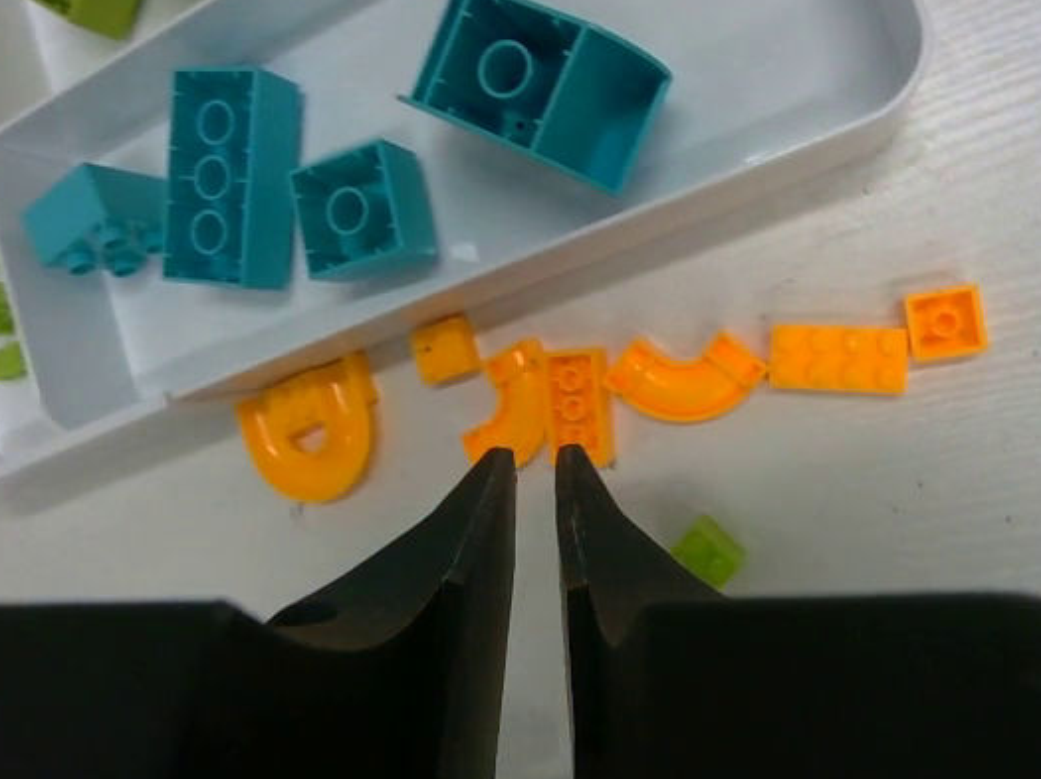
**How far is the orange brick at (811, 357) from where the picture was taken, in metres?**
0.19 metres

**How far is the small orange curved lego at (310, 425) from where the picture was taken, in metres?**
0.25 metres

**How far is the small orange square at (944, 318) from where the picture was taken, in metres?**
0.18 metres

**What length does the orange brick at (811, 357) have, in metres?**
0.03 metres

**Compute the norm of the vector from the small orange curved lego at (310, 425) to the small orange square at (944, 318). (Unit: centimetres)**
18 centimetres

